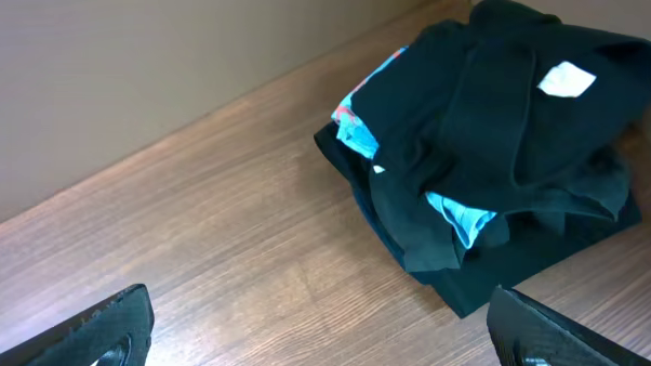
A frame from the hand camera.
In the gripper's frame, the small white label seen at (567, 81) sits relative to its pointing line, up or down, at 2.5 centimetres up.
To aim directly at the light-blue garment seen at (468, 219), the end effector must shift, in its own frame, down.
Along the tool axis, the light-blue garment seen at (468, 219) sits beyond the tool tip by 19.8 centimetres.
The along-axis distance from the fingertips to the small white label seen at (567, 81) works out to 20.2 centimetres.
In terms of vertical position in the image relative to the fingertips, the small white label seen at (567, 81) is further up.
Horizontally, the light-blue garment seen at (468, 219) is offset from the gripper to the right.
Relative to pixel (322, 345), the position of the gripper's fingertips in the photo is higher.
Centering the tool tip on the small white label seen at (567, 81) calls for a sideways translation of 18.3 centimetres right.
